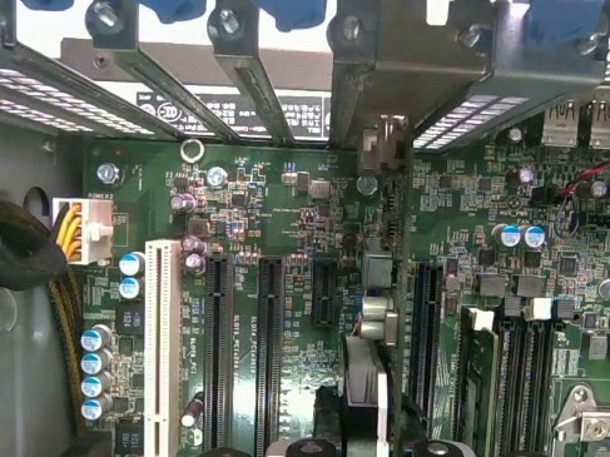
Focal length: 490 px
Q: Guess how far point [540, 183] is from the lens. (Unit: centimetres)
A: Somewhere near 19.0 centimetres.
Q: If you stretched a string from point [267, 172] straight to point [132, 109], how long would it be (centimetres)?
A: Roughly 6.3 centimetres.
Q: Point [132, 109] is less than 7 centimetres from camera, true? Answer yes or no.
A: no
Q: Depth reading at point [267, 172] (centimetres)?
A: 19.5 centimetres.
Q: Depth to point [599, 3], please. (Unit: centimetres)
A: It's about 7.2 centimetres away.
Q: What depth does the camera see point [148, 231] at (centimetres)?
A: About 19.7 centimetres.
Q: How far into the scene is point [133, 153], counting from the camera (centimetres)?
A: Close to 19.7 centimetres.
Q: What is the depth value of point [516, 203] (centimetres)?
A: 19.0 centimetres, roughly.
